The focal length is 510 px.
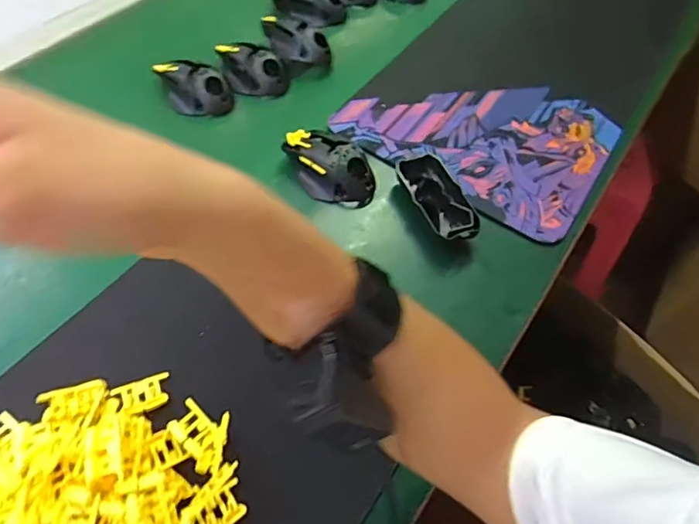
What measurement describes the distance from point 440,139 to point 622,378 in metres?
0.606

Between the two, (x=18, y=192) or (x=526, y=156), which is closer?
(x=18, y=192)

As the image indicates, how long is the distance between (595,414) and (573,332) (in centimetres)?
14.0

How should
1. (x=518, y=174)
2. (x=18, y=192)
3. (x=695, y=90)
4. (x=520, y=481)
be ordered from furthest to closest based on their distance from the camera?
(x=695, y=90) > (x=518, y=174) > (x=520, y=481) > (x=18, y=192)

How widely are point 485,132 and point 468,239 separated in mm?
172

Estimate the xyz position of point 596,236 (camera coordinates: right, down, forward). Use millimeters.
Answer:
(512, -54, 1080)

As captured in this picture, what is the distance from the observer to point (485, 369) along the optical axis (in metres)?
0.311

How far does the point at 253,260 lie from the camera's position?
0.221 meters

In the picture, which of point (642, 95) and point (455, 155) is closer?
point (455, 155)

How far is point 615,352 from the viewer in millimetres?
917

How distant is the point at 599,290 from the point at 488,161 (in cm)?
67.1

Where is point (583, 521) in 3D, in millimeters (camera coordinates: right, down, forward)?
(110, 122, 245)

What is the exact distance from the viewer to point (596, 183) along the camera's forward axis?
587mm

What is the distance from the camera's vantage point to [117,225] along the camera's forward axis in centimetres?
16.7

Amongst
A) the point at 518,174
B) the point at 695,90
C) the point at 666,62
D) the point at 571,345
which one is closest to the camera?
the point at 518,174

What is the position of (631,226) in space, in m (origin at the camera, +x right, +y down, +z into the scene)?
(0.566, -0.073, 1.048)

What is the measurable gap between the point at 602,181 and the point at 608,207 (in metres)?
0.488

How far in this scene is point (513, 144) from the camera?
62.1 centimetres

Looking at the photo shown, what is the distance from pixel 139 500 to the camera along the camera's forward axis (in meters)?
0.344

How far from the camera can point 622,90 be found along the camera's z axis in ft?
2.758

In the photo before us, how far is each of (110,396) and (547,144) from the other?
54.4 centimetres

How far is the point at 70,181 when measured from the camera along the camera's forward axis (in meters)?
0.158
